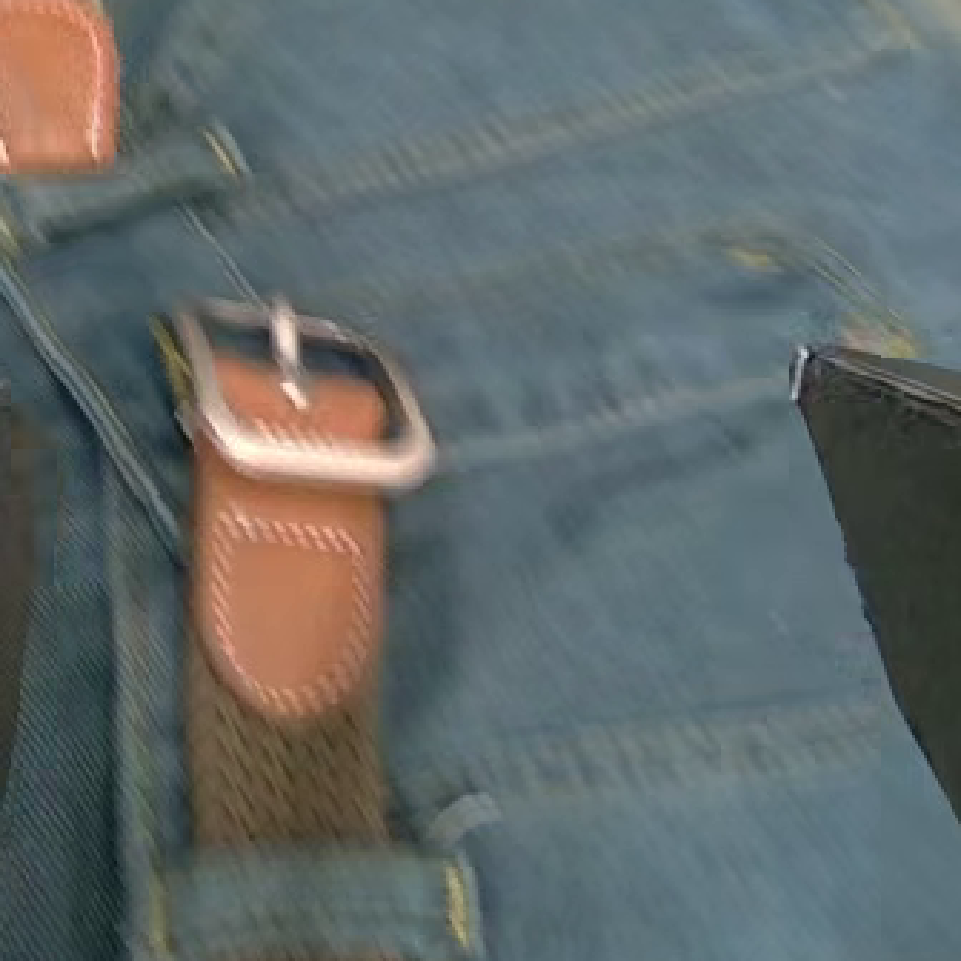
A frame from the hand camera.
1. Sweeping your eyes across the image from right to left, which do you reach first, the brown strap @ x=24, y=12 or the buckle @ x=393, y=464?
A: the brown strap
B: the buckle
B: the buckle
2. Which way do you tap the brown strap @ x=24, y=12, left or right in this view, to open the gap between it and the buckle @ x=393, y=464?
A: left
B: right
A: left
